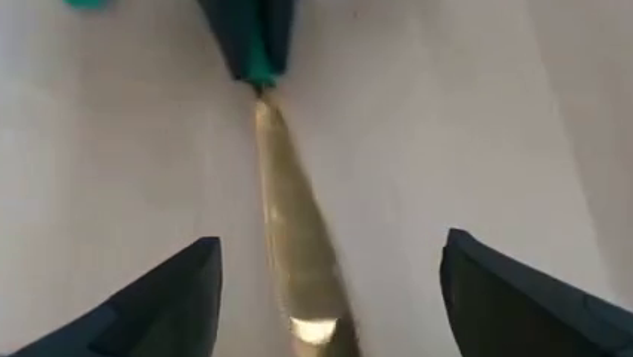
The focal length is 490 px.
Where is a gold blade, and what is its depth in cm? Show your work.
Location: (303, 261)
Edges: (278, 283), (337, 265)
Apparent size = sqrt((337 - 278)^2 + (283 - 265)^2) = 62 px
Real size ≈ 2.1 cm
Distance = focal length * real size / apparent size = 490 * 2.1 / 62 = 16.6 cm
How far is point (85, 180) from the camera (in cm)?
17.4
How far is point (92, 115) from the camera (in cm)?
18.3
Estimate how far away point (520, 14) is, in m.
0.199
